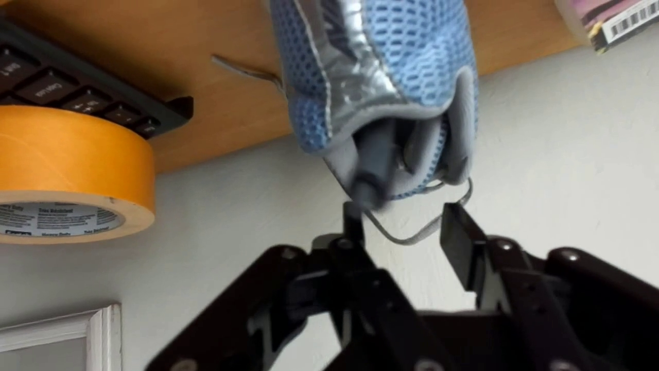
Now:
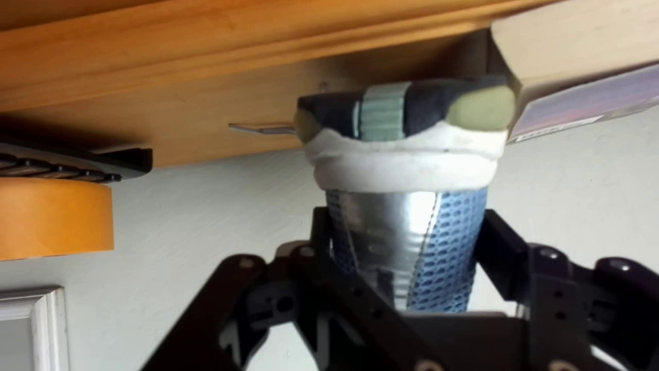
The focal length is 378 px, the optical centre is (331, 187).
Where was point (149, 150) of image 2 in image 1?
[190, 98]
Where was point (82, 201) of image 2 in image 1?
[116, 145]
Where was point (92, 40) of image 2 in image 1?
out of view
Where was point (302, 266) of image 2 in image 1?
on the gripper
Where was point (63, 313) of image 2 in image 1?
[118, 331]
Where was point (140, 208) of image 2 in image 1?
[195, 211]
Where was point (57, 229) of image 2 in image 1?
[86, 166]
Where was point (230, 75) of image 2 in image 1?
out of view
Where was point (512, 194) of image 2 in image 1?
[632, 142]
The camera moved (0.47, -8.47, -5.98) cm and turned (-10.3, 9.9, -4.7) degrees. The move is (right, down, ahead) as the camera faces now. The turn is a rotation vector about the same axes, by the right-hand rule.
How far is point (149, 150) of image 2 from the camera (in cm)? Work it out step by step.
Same point in image 1: (190, 98)
Lens distortion: small
Corrected for the turn = (190, 98) rotated by (10.3, -9.9, 4.7) degrees = (109, -6)
Parallax in y = -6 - 150 = -156 px
Pixels from centre = -6 - 187 = -193 px
Depth = (focal length * move down - pixels from centre * move ahead) / parallax = (378 * (-8.47) - (-193) * (-5.98)) / (-156) = (-3201.66 - 1154.14) / (-156) = -4355.8 / (-156) = 27.9 cm
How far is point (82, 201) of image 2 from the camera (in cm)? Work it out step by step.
Same point in image 1: (116, 145)
Lens distortion: small
Corrected for the turn = (116, 145) rotated by (10.3, -9.9, 4.7) degrees = (14, 40)
Parallax in y = 40 - 201 = -161 px
Pixels from centre = 40 - 187 = -147 px
Depth = (focal length * move down - pixels from centre * move ahead) / parallax = (378 * (-8.47) - (-147) * (-5.98)) / (-161) = (-3201.66 - 879.06) / (-161) = -4080.72 / (-161) = 25.3 cm
